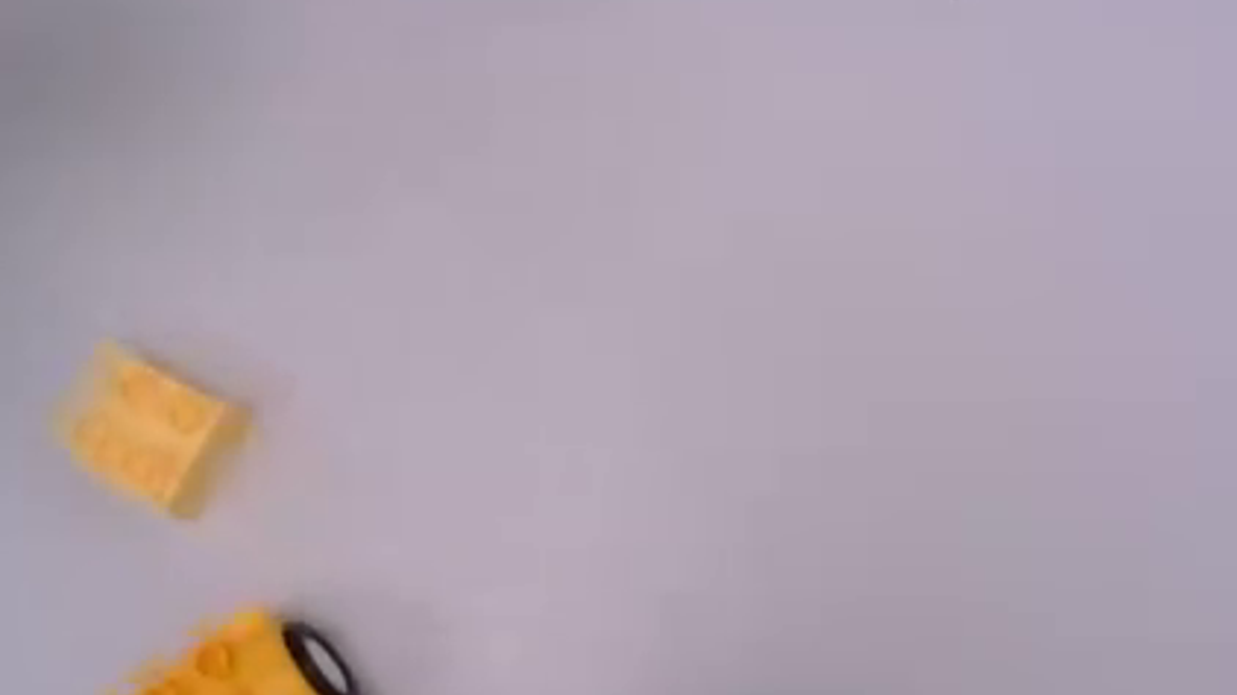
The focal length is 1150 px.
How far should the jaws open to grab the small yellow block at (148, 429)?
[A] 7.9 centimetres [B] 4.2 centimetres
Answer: B
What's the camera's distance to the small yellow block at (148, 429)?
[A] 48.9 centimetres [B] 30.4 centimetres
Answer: B
